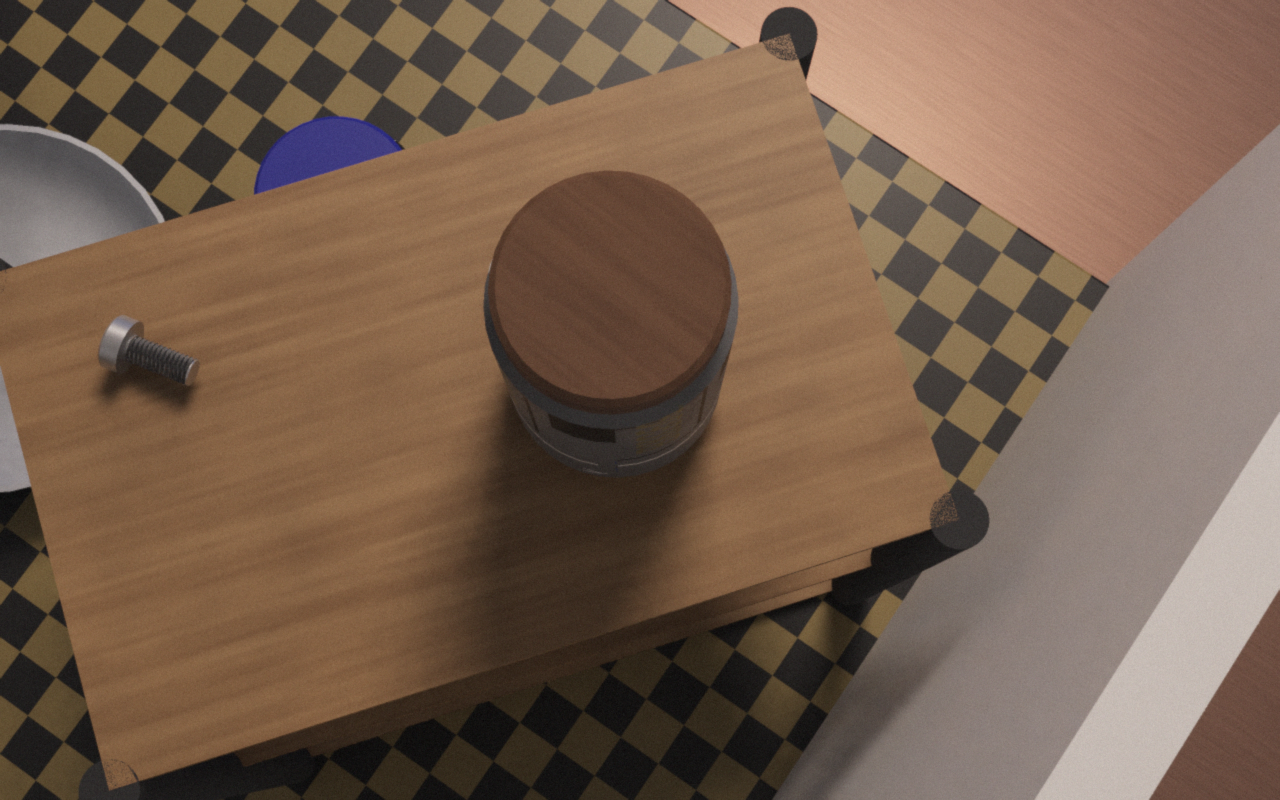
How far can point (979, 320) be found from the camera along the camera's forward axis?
91.6 centimetres

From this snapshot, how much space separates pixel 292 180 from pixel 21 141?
18.0 cm

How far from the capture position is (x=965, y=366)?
912mm

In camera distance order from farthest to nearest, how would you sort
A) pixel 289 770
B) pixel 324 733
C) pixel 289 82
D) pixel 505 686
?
1. pixel 289 82
2. pixel 505 686
3. pixel 289 770
4. pixel 324 733

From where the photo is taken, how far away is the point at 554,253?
47.0cm

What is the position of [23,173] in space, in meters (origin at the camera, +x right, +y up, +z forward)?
(-0.322, 0.118, 0.908)

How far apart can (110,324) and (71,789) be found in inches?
15.15

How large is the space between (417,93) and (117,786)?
1.554 feet

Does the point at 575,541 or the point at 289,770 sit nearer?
the point at 575,541

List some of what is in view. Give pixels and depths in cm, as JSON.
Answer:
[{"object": "bolt", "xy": [142, 352], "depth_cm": 58.2}]

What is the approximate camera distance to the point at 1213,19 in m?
1.877

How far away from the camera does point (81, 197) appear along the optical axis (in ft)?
2.984

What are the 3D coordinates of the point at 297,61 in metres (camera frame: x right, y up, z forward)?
(-0.186, 0.184, 0.942)

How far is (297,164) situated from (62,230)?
7.18 inches

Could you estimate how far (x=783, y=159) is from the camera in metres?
0.607

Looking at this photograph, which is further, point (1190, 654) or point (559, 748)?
point (559, 748)

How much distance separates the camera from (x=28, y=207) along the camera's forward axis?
3.007ft

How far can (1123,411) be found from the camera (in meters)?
0.598
